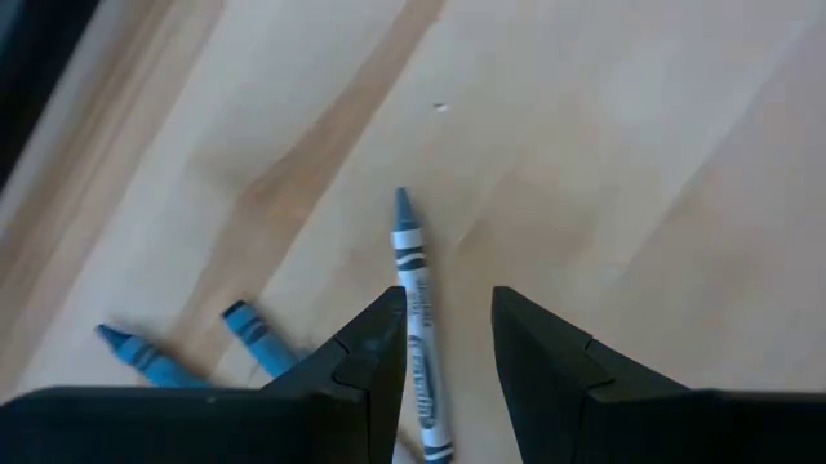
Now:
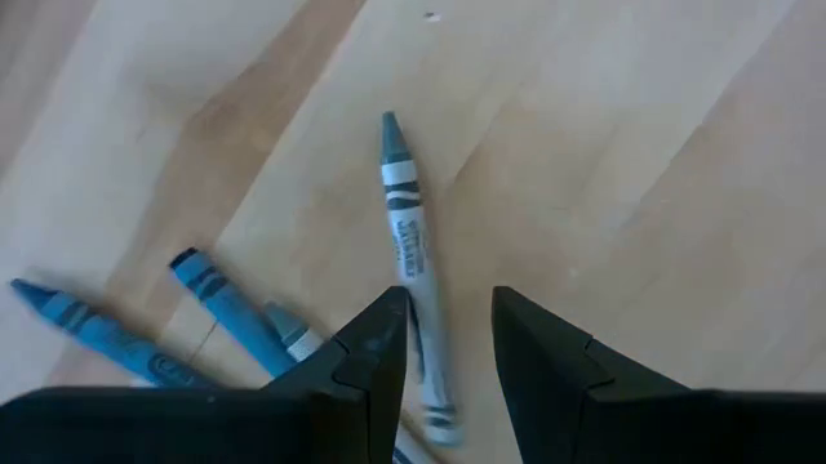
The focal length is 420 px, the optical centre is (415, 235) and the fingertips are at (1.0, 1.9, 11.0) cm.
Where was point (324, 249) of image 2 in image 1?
[349, 302]
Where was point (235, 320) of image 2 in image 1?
[274, 362]
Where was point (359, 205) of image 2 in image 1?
[378, 265]
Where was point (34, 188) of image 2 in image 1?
[120, 251]
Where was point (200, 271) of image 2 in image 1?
[247, 320]
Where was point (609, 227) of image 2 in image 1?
[603, 282]
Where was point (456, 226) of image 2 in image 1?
[459, 284]
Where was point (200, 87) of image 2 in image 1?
[250, 168]
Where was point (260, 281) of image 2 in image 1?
[295, 329]
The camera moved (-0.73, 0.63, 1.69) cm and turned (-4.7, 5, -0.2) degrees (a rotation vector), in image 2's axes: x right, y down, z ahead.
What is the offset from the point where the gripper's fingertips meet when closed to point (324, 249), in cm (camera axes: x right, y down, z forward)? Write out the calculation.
In image 1: (349, 302)
Lens distortion: small
With the camera's turn undone = (349, 302) rotated by (4.7, -5, 0.2) degrees = (311, 268)
Disparity in y = 268 - 249 = 19 px
Pixels from centre = 268 - 235 = 33 px
Depth = (focal length * move down - pixels from centre * move ahead) / disparity = (420 * 0.63 - 33 * 1.69) / 19 = (264.6 - 55.77) / 19 = 208.83 / 19 = 11.0 cm
Right of the camera = (x - centre x) * depth / focal length = (324 - 415) * 11.0 / 420 = -2.4 cm
Down from the camera = (y - centre y) * depth / focal length = (249 - 235) * 11.0 / 420 = 0.4 cm
From the fingertips = (right, down, depth) - fingertips = (-2.4, 0.4, 11.0) - (1.0, 1.9, 11.0) = (-3.4, -1.5, 0.0) cm
Between the fingers? maybe
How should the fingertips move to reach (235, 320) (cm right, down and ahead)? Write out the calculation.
In image 1: (274, 362)
Lens distortion: small
With the camera's turn undone = (274, 362) rotated by (4.7, -5, 0.2) degrees = (235, 328)
Disparity in y = 328 - 320 = 8 px, too small to triangulate
Depth by eye: about 10.9 cm
Right of the camera = (x - centre x) * depth / focal length = (235 - 415) * 10.9 / 420 = -4.7 cm
Down from the camera = (y - centre y) * depth / focal length = (320 - 235) * 10.9 / 420 = 2.2 cm
From the fingertips = (right, down, depth) - fingertips = (-4.7, 2.2, 10.9) - (1.0, 1.9, 11.0) = (-5.7, 0.3, -0.1) cm
Between the fingers? no
